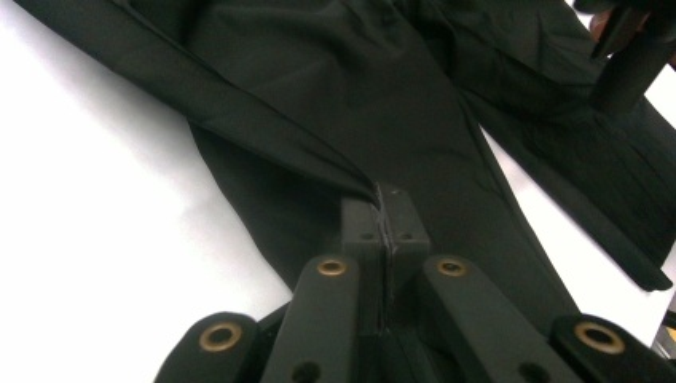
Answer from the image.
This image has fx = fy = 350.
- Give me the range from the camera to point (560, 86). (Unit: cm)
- roughly 24.3 cm
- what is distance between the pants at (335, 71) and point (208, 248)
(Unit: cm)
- roughly 10.3 cm
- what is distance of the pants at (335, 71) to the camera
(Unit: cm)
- roughly 17.1 cm
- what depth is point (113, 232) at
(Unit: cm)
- roughly 11.4 cm
